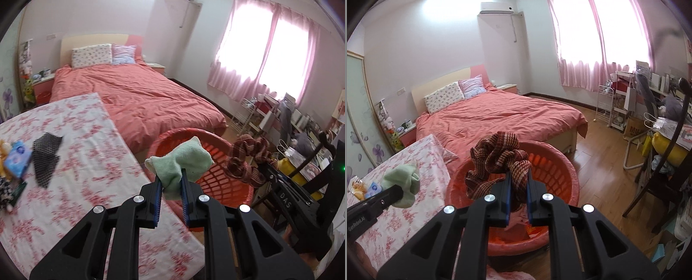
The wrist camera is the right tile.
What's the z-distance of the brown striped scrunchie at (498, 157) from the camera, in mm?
It's roughly 122 millimetres from the lens.
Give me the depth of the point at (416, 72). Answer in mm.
Around 1586 millimetres.
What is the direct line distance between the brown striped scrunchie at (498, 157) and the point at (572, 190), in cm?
Roughly 16.1 centimetres in a straight line.
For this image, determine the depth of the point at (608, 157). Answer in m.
1.152 metres, roughly.
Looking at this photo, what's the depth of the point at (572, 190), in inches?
The point at (572, 190) sits about 8.3 inches away.
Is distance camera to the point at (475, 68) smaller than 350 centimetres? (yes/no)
Yes.
